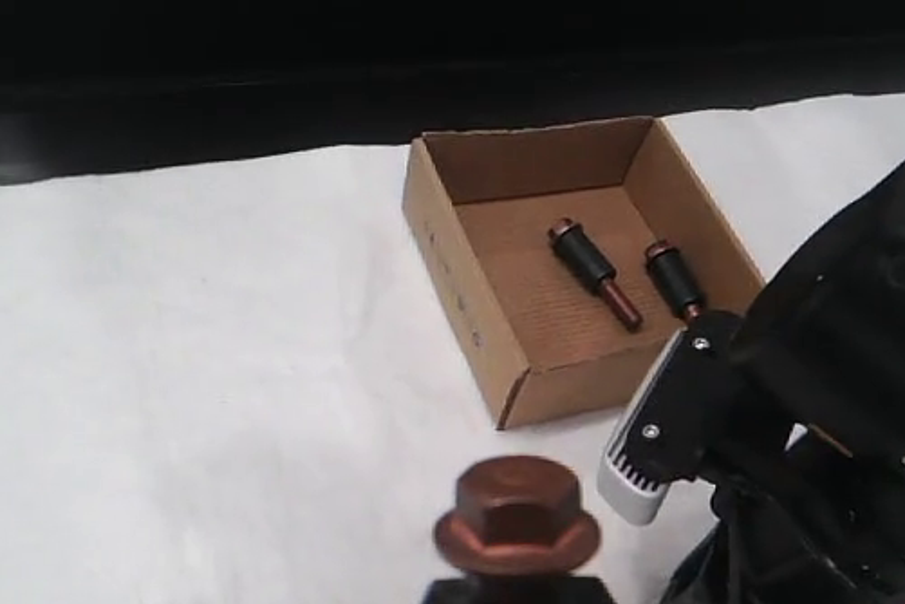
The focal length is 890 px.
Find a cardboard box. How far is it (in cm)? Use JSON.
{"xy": [470, 272], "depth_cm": 42.0}
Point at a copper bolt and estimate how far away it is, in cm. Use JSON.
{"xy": [515, 543], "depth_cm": 10.6}
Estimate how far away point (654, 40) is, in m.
0.644
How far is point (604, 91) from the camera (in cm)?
59.9
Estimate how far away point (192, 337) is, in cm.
41.8
